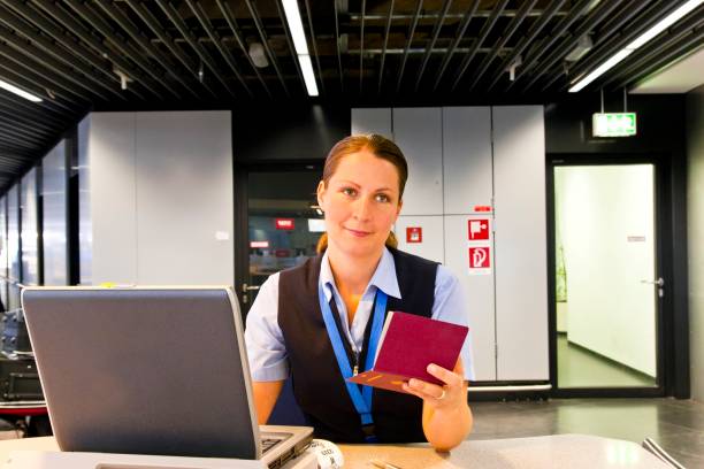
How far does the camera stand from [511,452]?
1.33 meters

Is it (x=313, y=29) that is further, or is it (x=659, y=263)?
(x=659, y=263)

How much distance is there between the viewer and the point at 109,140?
601 cm

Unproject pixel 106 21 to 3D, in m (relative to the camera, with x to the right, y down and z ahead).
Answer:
(-1.96, -1.70, 4.23)

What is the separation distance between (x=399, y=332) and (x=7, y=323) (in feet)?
10.6

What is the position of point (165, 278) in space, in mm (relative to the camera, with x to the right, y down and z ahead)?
(-2105, 499, 5984)

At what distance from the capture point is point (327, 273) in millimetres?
1610

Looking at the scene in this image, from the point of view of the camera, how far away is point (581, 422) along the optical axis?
511cm

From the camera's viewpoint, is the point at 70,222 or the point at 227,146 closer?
the point at 227,146

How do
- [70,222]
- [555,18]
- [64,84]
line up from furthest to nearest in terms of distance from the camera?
[70,222] > [64,84] > [555,18]

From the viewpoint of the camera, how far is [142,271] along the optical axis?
5.97 metres

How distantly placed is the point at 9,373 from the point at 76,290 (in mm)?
2484

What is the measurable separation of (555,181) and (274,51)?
3.46 metres

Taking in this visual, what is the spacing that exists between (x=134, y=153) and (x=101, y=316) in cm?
568

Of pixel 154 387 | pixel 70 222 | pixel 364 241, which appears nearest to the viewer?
pixel 154 387

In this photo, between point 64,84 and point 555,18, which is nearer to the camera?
point 555,18

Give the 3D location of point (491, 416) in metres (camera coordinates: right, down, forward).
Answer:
(1.40, 1.83, 5.32)

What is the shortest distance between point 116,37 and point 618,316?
6020 mm

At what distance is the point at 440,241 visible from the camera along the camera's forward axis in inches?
235

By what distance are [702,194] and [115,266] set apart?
6.40 meters

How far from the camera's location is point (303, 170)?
6332mm

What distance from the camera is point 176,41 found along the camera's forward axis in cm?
468

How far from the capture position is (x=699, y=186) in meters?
5.66
